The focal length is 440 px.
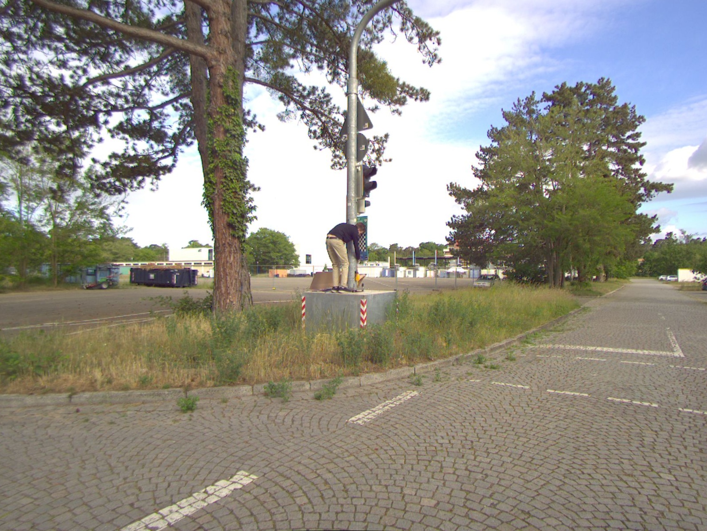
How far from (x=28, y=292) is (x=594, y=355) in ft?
81.1

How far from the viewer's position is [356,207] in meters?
8.86

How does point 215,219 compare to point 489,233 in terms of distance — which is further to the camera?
point 489,233

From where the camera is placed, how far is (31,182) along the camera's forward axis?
27734 mm

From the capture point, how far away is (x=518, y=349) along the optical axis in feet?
29.6

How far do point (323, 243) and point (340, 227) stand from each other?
426 mm

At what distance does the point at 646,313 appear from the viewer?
15.9 m

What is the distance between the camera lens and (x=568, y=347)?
8985 mm

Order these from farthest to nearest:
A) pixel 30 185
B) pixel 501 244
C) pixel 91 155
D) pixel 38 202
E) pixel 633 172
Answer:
1. pixel 633 172
2. pixel 501 244
3. pixel 38 202
4. pixel 30 185
5. pixel 91 155

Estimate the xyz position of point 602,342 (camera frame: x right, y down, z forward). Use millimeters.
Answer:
(5437, 1627, 9649)

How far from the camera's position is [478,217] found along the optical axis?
43.2m

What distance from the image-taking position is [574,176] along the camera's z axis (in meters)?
30.9

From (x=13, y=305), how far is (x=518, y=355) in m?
17.2

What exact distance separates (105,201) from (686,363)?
3154 cm

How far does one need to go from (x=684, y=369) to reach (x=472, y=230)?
36659 mm

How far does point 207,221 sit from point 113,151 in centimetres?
535

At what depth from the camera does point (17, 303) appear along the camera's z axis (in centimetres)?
1623

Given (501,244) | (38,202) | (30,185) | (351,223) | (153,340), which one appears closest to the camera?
(153,340)

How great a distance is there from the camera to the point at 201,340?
6626 mm

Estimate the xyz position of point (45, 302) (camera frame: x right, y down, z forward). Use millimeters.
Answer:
(-11682, 1364, 16218)

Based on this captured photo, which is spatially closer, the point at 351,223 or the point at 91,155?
the point at 351,223

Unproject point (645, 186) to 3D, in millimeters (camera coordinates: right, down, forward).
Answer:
(26884, -7014, 40809)
